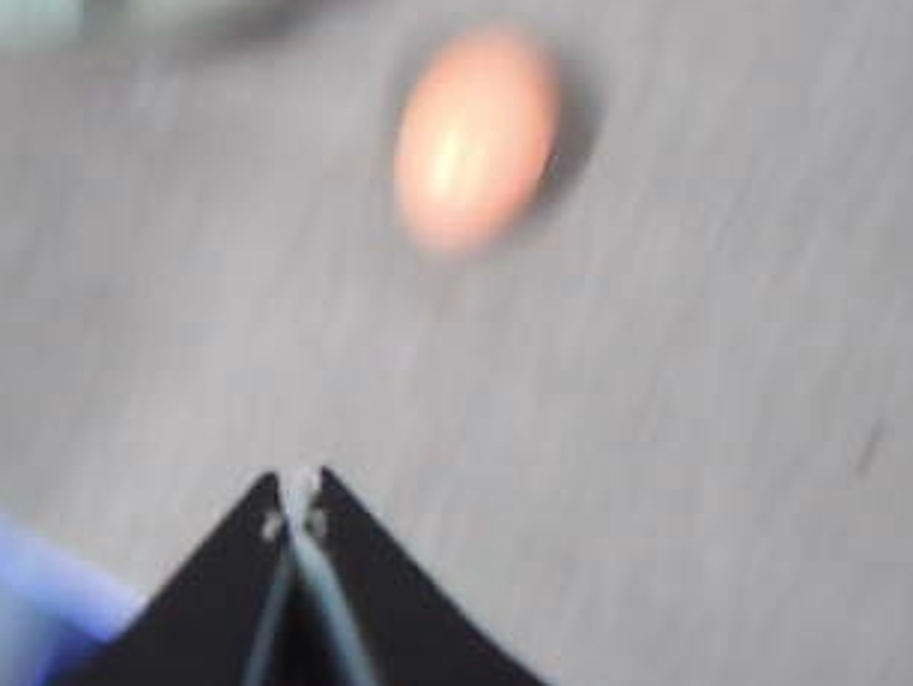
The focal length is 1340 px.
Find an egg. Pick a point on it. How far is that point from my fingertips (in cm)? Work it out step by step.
Where the fingertips would meet: pixel (297, 505), depth: about 13.4 cm
Egg: pixel (484, 108), depth: about 37.3 cm
Forward = object depth - fingertip depth = 37.3 - 13.4 = 23.9 cm
Right of the fingertips: about 5.2 cm
Down from the fingertips: about -6.4 cm
Straight-line distance = sqrt(forward^2 + right^2 + down^2) = sqrt(23.9^2 + 5.2^2 + (-6.4)^2) = 25.3 cm
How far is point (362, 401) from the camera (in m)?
0.393
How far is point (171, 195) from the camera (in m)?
0.436
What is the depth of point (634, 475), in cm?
36.2
